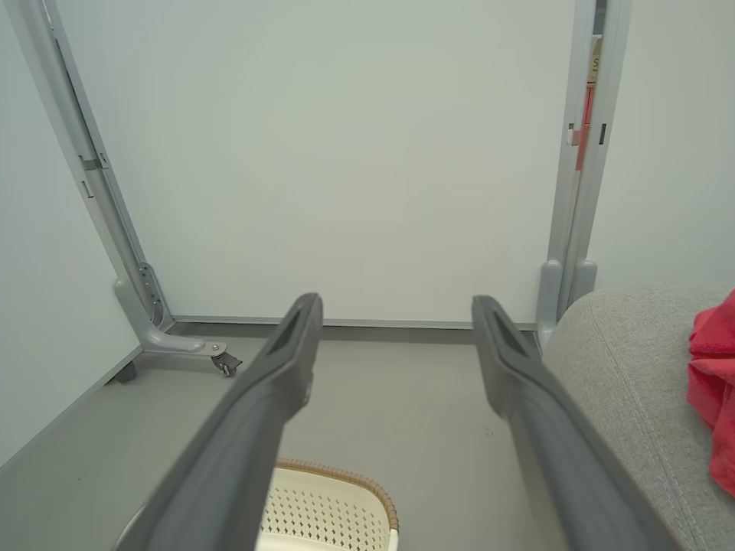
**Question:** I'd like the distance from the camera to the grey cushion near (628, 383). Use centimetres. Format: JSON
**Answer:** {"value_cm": 32.7}

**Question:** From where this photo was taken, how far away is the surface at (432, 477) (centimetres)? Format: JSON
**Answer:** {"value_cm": 61.2}

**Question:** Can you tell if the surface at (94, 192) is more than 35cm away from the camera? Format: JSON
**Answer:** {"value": true}

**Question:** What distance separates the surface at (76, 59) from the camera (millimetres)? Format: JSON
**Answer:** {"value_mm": 751}

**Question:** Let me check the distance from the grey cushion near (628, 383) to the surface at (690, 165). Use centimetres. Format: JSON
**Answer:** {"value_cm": 53.2}

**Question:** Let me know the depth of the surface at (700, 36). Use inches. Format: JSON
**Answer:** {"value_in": 21.2}

